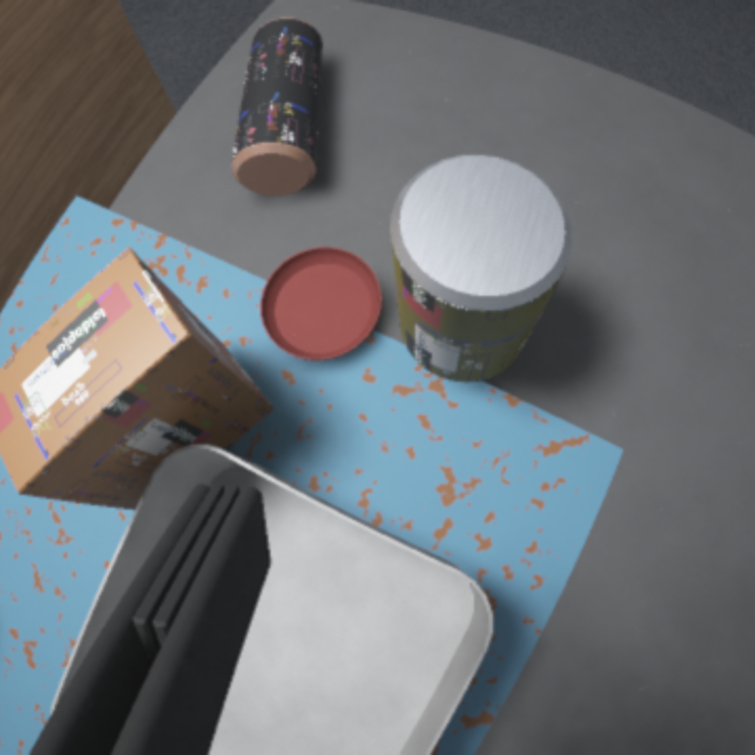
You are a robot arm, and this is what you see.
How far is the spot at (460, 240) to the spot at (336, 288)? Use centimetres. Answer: 12.9
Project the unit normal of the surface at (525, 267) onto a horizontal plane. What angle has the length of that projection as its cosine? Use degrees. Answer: 90
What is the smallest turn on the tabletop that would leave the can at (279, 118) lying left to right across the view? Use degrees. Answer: 88
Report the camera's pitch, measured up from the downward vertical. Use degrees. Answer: 16
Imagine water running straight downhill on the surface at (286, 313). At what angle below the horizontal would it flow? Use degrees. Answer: 2
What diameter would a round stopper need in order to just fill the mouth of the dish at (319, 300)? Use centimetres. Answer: 6.8
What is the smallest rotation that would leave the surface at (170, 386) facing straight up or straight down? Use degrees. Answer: 90
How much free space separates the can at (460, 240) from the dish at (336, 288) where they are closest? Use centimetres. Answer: 1.1
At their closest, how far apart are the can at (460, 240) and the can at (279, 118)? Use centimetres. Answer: 9.3
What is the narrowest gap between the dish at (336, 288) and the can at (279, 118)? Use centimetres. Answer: 4.7
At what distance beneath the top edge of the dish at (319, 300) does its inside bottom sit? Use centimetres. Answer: 0.9
